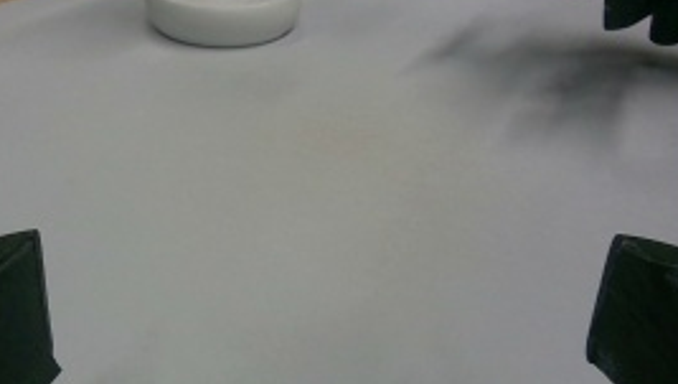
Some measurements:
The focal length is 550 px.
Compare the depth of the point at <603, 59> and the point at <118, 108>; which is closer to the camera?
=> The point at <118, 108>.
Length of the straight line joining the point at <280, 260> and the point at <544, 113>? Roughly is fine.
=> 21 cm.
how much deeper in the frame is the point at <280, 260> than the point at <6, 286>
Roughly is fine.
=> 15 cm.
